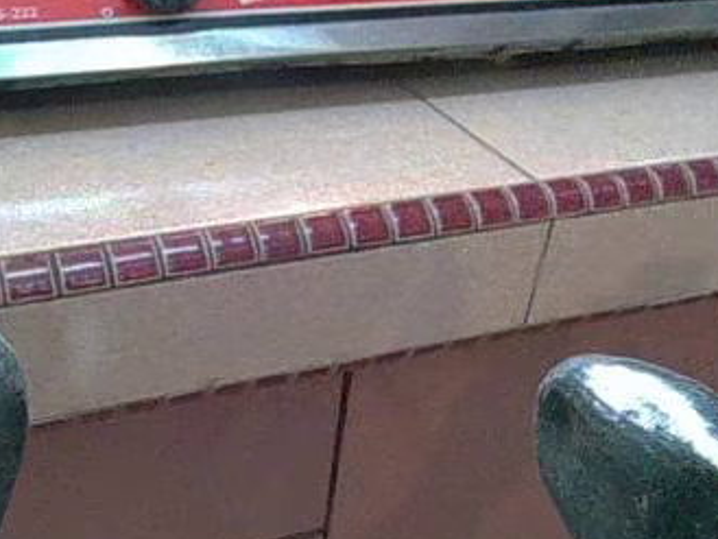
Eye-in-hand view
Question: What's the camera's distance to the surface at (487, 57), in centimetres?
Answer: 50.6 centimetres.

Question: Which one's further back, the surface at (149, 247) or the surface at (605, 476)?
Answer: The surface at (149, 247).

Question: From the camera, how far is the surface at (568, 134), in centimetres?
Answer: 46.6 centimetres.

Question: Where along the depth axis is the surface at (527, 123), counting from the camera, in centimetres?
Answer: 47.6 centimetres.

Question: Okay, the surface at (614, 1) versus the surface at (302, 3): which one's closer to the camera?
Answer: The surface at (302, 3).

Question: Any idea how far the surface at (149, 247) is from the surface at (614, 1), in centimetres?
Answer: 31.8 centimetres.

